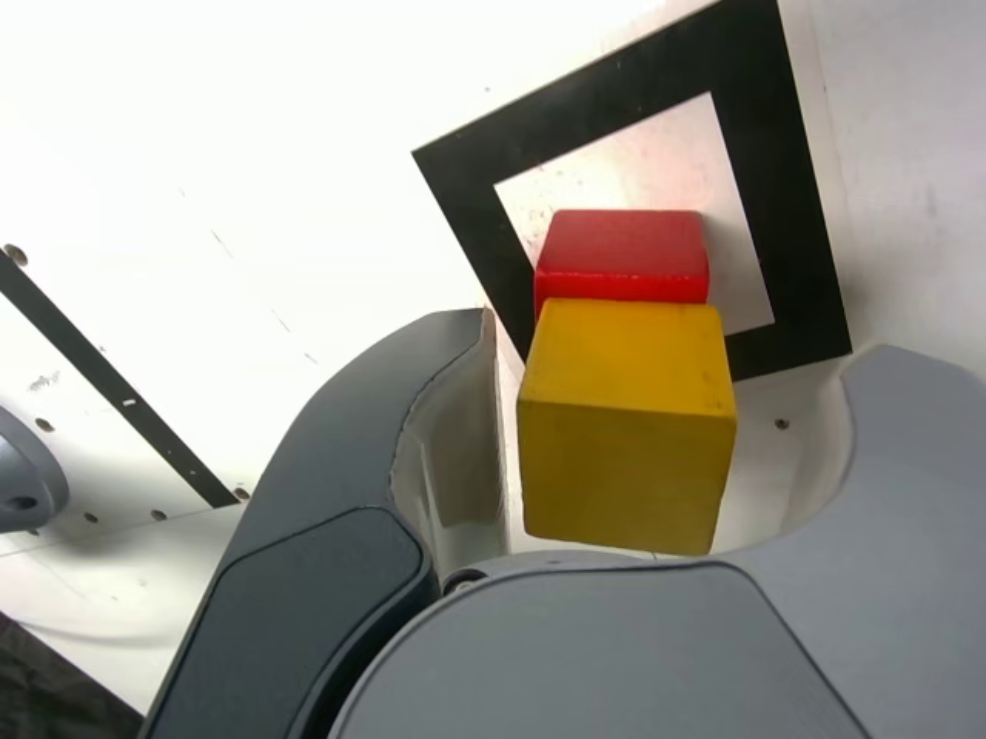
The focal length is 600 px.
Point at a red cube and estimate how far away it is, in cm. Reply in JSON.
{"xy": [624, 254], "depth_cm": 14.7}
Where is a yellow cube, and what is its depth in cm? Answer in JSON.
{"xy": [627, 424], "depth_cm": 11.0}
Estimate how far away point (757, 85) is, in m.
0.145
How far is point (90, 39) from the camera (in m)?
0.174
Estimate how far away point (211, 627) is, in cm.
6.4
